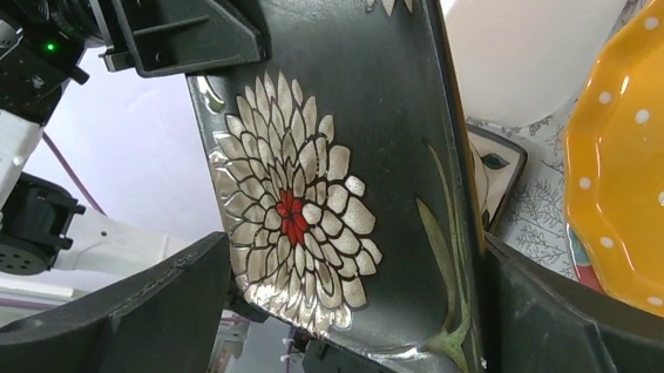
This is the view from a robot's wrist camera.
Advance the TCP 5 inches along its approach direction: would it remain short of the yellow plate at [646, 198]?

No

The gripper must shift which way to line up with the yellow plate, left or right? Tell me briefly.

Right, judging by the image.

